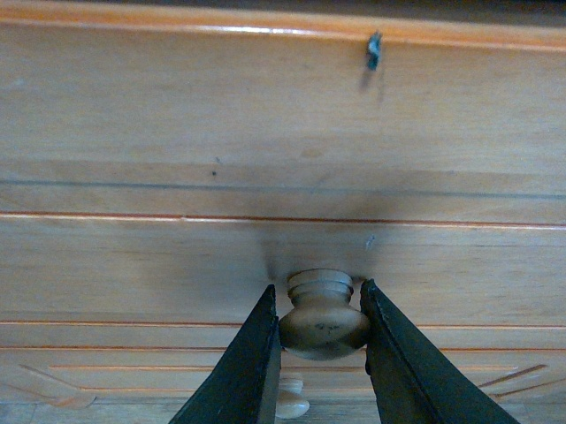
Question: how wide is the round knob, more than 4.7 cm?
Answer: nope

